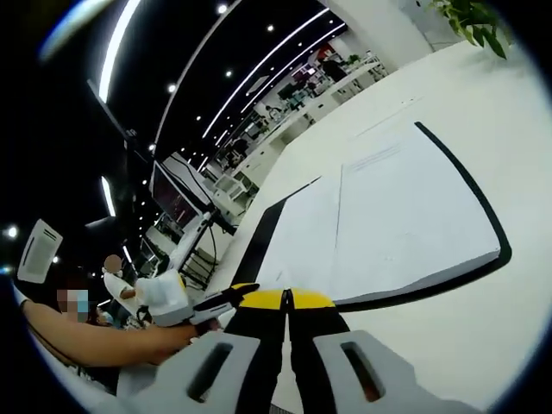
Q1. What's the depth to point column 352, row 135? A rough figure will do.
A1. 0.46 m.

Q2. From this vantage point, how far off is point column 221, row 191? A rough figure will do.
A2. 3.44 m.

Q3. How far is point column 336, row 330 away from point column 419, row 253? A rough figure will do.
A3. 0.13 m.

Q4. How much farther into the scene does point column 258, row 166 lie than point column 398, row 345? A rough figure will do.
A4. 2.71 m.

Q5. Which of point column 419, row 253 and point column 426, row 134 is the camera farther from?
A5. Point column 426, row 134.

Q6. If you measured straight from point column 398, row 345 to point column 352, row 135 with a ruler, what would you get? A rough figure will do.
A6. 0.50 m.

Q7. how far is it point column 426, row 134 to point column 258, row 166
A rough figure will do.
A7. 2.73 m.

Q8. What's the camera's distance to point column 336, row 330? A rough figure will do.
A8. 0.06 m.

